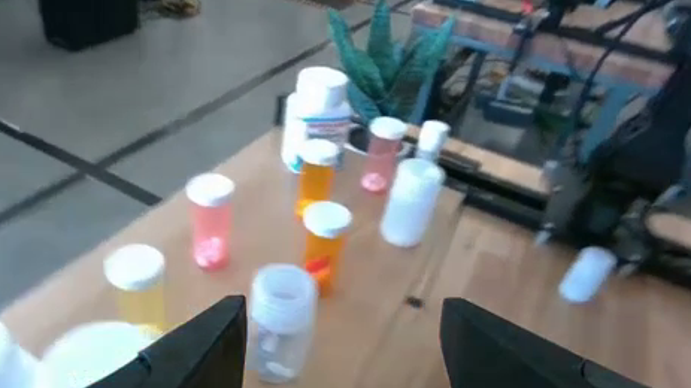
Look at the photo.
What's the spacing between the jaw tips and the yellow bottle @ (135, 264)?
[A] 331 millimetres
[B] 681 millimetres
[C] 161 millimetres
C
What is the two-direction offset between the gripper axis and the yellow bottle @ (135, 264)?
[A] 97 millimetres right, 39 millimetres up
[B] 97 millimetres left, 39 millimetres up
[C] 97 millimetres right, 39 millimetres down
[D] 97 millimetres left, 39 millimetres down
D
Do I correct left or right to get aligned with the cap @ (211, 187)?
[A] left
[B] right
A
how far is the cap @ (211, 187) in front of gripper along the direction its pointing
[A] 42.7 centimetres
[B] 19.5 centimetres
B
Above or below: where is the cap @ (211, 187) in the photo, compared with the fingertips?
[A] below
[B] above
B
